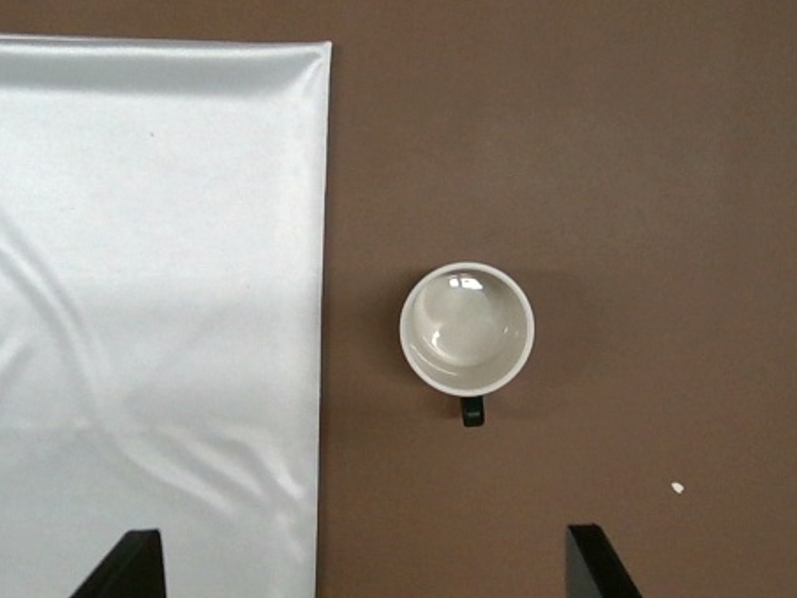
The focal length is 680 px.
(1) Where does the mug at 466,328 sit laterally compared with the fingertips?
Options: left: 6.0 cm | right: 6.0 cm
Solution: right: 6.0 cm
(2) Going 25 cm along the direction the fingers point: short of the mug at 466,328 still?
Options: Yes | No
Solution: Yes
